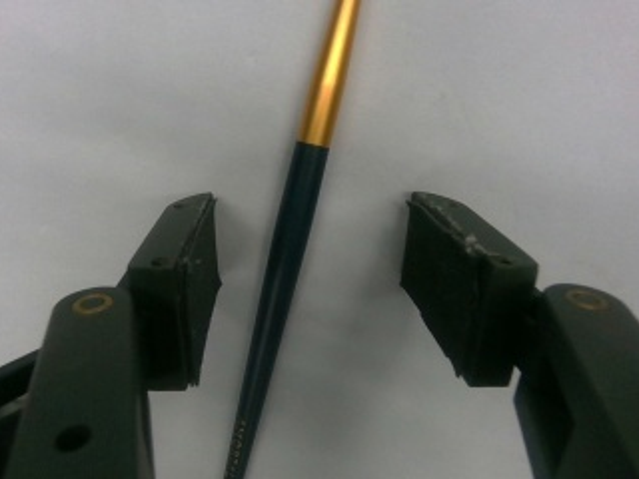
<question>What's the range from the camera to the gold ferrule located at (x=328, y=80)?</question>
<answer>92 millimetres</answer>
<question>what is distance between point (x=486, y=306) and point (x=610, y=194)</question>
<answer>56 millimetres</answer>
<question>Depth to point (x=66, y=182), please.</question>
<answer>98 millimetres</answer>
<question>What's the spatial distance between the gold ferrule located at (x=328, y=80) and the slim brush located at (x=282, y=278)?</question>
<answer>46 millimetres</answer>
